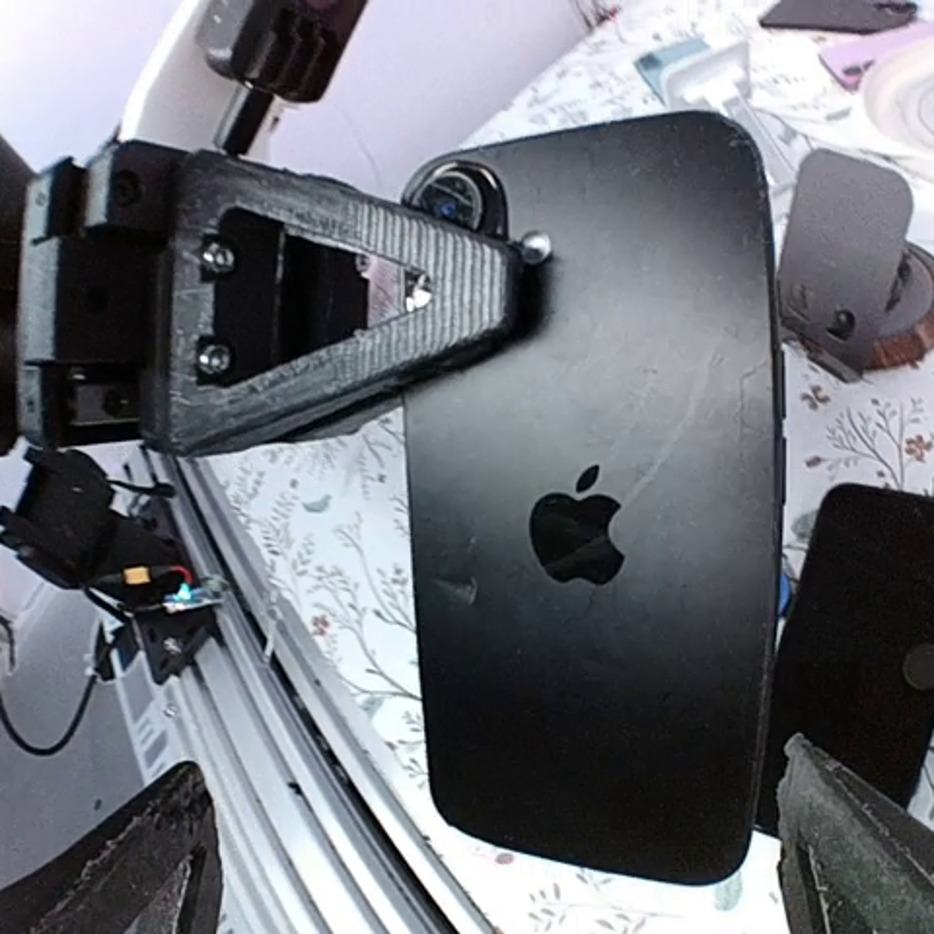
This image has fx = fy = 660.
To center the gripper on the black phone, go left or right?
Right.
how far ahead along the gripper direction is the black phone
10.6 centimeters.
